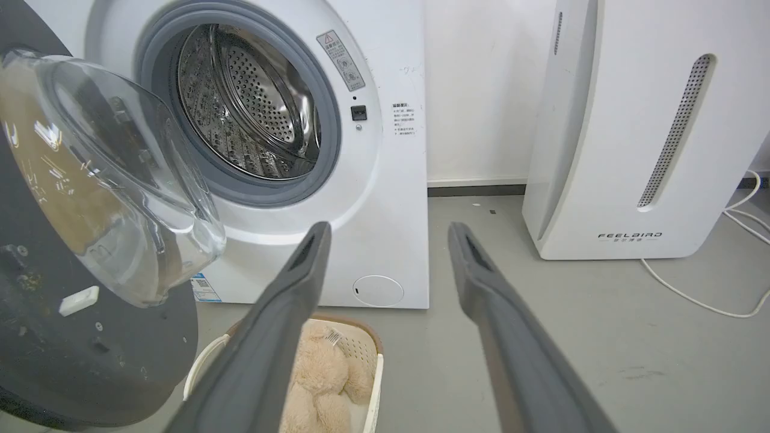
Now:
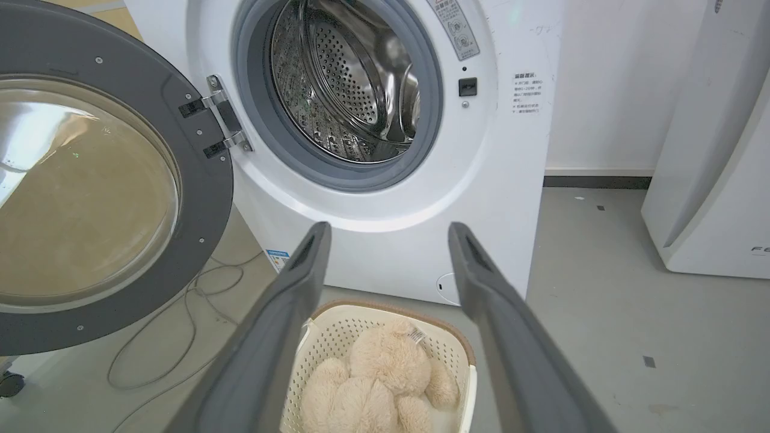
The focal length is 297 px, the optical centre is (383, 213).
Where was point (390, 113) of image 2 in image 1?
[306, 132]
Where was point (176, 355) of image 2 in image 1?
hidden
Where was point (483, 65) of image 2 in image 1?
[369, 96]
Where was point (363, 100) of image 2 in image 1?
[279, 120]
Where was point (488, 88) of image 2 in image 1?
[375, 114]
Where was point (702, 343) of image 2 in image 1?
[569, 315]
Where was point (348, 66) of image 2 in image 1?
[262, 87]
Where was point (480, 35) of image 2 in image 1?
[364, 71]
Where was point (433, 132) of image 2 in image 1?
[335, 151]
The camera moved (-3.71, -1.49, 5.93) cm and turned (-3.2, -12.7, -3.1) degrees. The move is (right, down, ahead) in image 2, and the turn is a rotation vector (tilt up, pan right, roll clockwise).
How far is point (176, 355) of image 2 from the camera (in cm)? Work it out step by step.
In image 1: hidden, so can't triangulate
Estimated depth ≈ 72.5 cm
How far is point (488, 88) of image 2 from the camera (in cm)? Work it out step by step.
In image 1: (375, 114)
Lens distortion: small
With the camera's turn undone = (375, 114) rotated by (3.2, 12.7, 3.1) degrees = (448, 94)
Shift in x = 448 - 488 = -40 px
Pixels from centre = 448 - 383 = 65 px
Depth = (focal length × move right - pixels from centre × move ahead) / shift = (297 × (-3.71) - 65 × 5.93) / (-40) = (-1101.87 - 385.45) / (-40) = -1487.32 / (-40) = 37.2 cm
